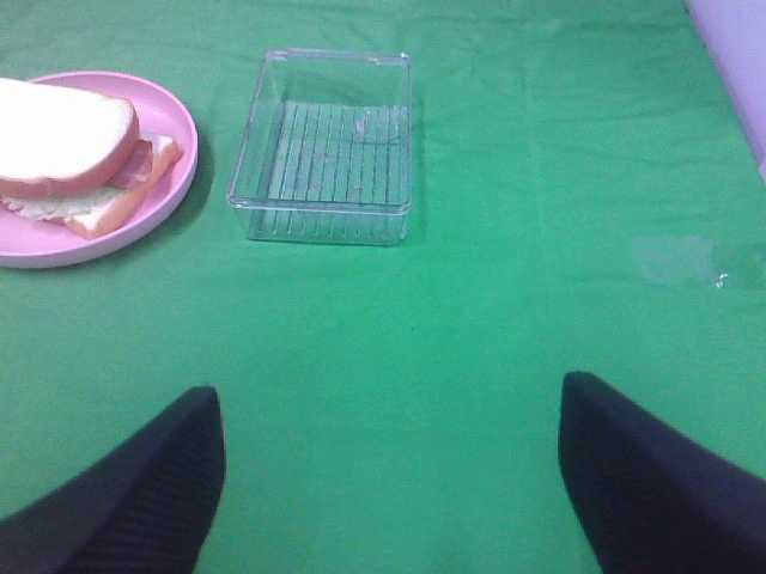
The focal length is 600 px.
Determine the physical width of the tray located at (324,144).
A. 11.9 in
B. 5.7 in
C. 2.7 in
B
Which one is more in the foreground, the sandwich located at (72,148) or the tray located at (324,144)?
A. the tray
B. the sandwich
B
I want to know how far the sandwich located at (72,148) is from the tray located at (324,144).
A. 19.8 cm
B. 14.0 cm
A
